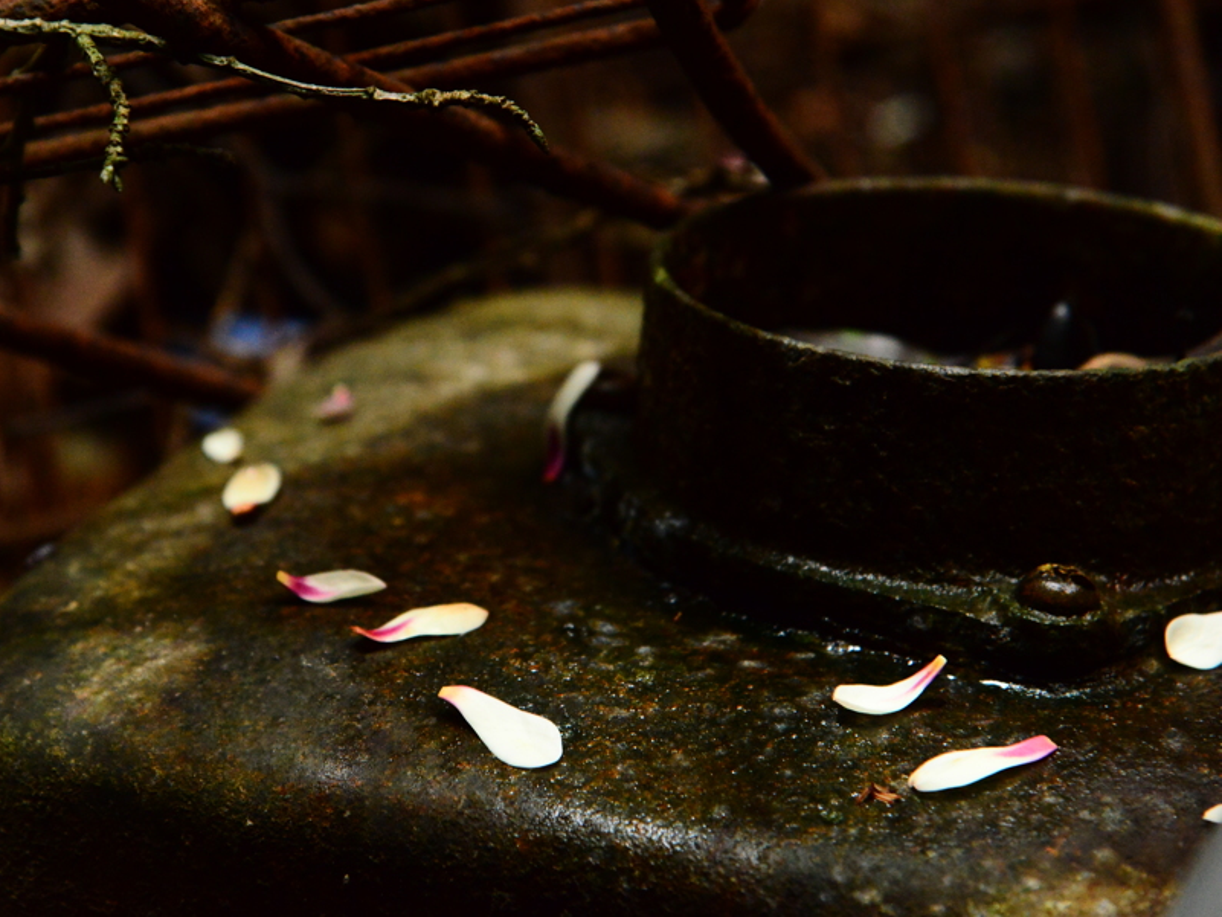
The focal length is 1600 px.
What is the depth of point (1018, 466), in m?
0.20
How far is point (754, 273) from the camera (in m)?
0.26
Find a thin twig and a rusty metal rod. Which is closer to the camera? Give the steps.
Thin twig: at (385, 96), depth ~ 19.5 cm
Rusty metal rod: at (269, 107), depth ~ 24.0 cm
Depths: 19.5 < 24.0
Closer to the camera: thin twig
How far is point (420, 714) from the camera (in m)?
0.20
